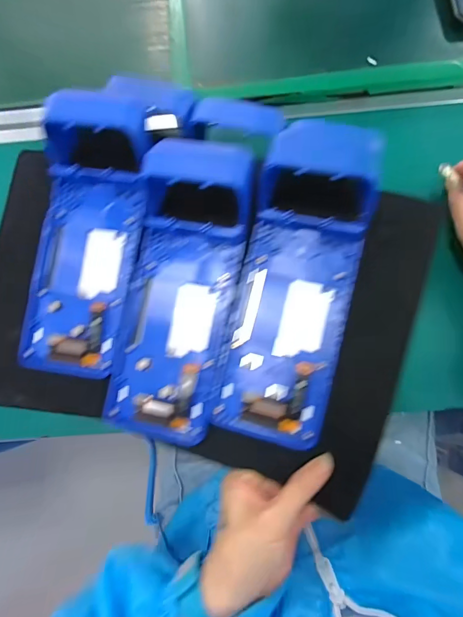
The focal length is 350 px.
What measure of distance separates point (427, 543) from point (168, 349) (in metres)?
0.227

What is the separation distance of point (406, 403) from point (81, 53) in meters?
0.953

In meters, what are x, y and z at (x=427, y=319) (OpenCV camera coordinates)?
(0.193, 0.011, 0.349)

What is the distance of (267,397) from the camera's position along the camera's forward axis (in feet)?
0.866

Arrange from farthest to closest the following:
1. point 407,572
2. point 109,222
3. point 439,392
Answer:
point 439,392, point 109,222, point 407,572

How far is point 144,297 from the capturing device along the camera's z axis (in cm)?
29.0

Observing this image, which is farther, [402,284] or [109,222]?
[109,222]

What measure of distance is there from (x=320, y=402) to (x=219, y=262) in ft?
0.433

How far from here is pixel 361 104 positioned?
35.8 centimetres

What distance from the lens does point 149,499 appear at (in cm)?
51.1

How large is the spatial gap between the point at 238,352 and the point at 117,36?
84.1 cm

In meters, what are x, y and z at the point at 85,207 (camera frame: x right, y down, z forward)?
(-0.127, -0.088, 0.309)

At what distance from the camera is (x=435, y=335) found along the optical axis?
34.4 centimetres

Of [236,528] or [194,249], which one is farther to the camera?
[194,249]

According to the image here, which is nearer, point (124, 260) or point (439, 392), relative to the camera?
point (124, 260)

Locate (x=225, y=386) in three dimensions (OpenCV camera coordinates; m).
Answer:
(-0.004, 0.060, 0.270)

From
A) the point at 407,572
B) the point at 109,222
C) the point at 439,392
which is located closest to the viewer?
the point at 407,572

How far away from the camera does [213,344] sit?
0.276m

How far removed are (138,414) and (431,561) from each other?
0.731 ft

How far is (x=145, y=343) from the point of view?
0.285 m

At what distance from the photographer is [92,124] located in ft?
0.883

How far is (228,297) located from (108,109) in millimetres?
172

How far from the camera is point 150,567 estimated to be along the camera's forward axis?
26.6 cm
